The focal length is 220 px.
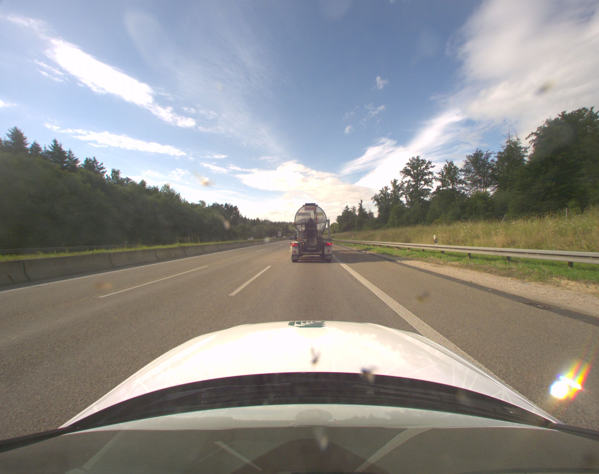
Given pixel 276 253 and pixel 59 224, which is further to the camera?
pixel 59 224

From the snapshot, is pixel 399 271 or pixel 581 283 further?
pixel 399 271

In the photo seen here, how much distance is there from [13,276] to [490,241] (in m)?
21.4

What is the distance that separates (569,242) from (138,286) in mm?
16501

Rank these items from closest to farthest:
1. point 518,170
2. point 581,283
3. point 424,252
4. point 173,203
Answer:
point 581,283 < point 424,252 < point 518,170 < point 173,203

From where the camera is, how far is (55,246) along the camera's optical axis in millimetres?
28376

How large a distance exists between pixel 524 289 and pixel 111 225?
5036 cm

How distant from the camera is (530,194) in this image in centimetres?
3542

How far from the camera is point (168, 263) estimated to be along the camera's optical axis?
13313 mm

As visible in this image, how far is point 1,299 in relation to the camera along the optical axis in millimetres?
5931

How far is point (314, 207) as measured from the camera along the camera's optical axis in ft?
45.5

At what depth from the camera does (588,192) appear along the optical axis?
28.4 metres

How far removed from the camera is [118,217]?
36583mm

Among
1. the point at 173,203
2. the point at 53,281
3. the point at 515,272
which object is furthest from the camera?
the point at 173,203

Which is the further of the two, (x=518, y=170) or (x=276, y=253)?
(x=518, y=170)

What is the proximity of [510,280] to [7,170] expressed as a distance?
44.6m

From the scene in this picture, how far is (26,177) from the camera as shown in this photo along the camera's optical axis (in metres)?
26.5

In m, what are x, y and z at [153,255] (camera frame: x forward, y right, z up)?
(15.17, -10.17, -1.32)

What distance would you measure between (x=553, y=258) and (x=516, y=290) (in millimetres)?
2588

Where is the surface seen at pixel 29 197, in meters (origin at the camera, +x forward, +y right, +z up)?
(25.61, -31.36, 4.32)

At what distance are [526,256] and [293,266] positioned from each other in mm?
9141

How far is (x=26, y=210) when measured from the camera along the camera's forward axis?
27.2 m

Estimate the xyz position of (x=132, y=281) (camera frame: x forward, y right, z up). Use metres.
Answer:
(7.94, -6.05, -1.59)
